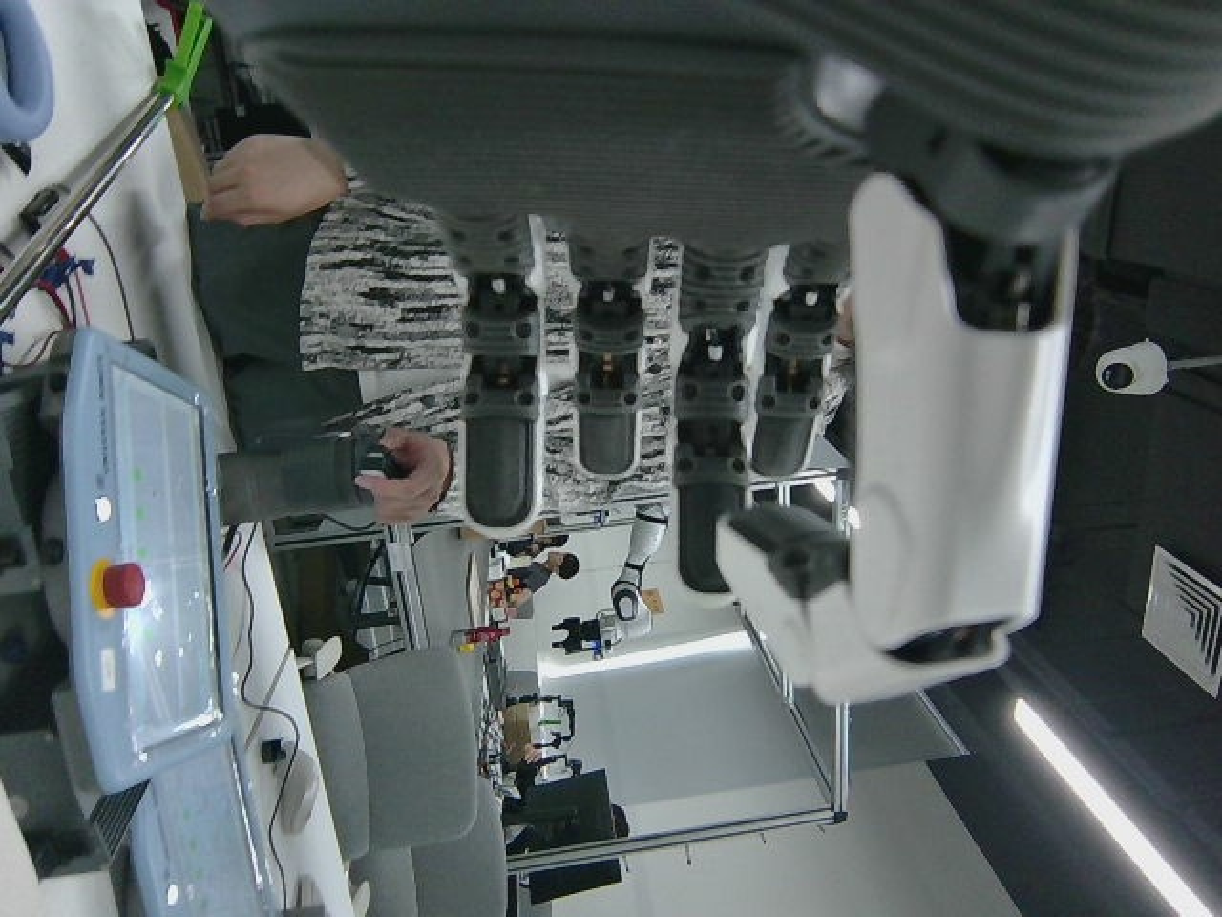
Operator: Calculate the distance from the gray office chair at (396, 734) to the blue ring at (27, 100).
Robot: 1764 millimetres.
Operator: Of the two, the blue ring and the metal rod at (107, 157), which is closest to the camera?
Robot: The blue ring.
